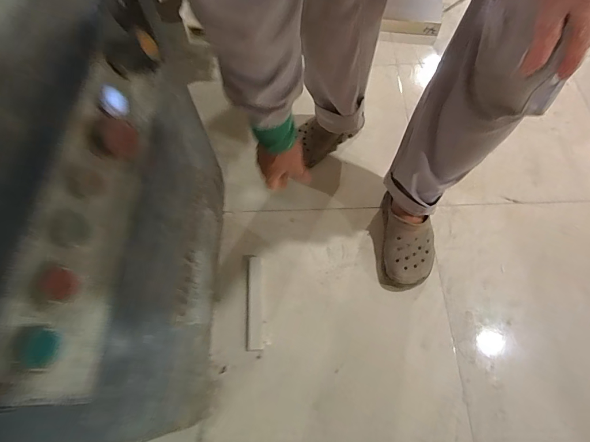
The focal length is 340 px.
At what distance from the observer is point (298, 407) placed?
0.661m

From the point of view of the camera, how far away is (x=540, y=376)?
0.674 metres

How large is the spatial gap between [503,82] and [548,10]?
10.7 cm

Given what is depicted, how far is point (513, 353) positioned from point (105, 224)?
763 millimetres

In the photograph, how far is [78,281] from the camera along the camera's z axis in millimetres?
274

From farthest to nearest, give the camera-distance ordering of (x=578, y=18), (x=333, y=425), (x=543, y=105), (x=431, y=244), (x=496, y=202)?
(x=496, y=202) → (x=431, y=244) → (x=333, y=425) → (x=543, y=105) → (x=578, y=18)

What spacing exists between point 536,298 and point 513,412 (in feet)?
0.796

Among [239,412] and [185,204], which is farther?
[239,412]

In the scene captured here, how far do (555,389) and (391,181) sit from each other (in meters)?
0.521

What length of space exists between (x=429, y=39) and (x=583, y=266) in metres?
0.771

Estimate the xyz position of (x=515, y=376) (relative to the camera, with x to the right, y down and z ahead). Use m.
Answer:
(0.432, 0.305, 0.667)

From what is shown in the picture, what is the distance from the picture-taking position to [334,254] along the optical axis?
782mm

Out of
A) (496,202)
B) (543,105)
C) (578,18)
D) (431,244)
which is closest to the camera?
(578,18)

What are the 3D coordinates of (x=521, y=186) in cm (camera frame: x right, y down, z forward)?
(56.8, -8.6, 85.3)

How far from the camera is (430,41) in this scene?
106.9cm

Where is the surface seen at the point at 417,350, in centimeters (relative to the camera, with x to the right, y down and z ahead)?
(25.0, 26.4, 69.4)

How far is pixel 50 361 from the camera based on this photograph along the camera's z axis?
0.245m

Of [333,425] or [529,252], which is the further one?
[529,252]

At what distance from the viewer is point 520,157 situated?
87.4 centimetres

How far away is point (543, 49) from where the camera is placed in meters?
0.367

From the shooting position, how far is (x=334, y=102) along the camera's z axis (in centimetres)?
72.0

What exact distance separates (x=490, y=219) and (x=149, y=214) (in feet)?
2.563

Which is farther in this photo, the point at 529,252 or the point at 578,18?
the point at 529,252
